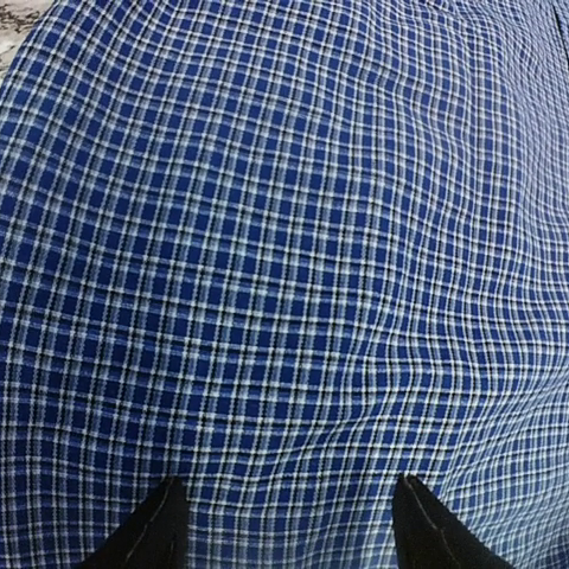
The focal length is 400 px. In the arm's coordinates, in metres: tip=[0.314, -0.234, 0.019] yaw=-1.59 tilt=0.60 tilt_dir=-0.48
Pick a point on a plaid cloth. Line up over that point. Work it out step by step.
Plaid cloth: pixel (298, 254)
Going straight down, the gripper lands at: (278, 485)
Gap right in the image ≈ 0.007 m
Gap up in the image ≈ 0.065 m
Image right, in the arm's axes = (cos(yaw), sin(yaw)) = (cos(-1.59), sin(-1.59)) = (-0.019, -1.000)
Image up, in the arm's axes = (-sin(yaw), cos(yaw)) = (1.000, -0.019)
Move = gap right × image right + gap up × image up = 0.007 × (-0.019, -1.000) + 0.065 × (1.000, -0.019) = (0.065, -0.008) m
New position = tip + move = (0.314, -0.234) + (0.065, -0.008) = (0.379, -0.242) m
Length of the move = √(0.065² + (-0.008)²) = 0.065 m
Lined up before the move (within 0.02 m)? 0.065 ≥ 0.02, so no
